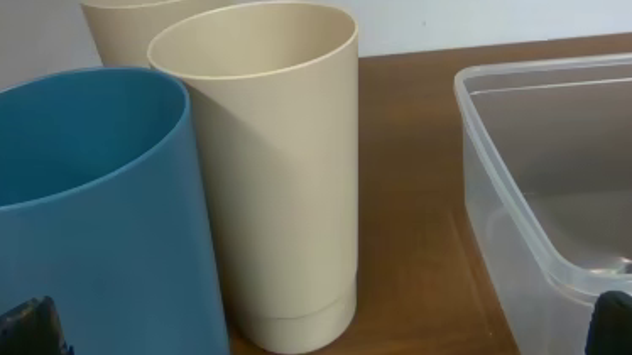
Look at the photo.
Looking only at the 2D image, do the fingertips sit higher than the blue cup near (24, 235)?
no
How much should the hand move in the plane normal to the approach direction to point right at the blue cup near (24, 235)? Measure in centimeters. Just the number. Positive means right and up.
[-9.0, -2.6]
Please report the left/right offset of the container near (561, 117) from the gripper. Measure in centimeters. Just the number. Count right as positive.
15.0
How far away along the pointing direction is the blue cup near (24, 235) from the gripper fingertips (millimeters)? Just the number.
59
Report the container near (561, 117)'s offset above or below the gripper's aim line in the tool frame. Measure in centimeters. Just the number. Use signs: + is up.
-7.9
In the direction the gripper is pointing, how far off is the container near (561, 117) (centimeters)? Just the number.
25.8
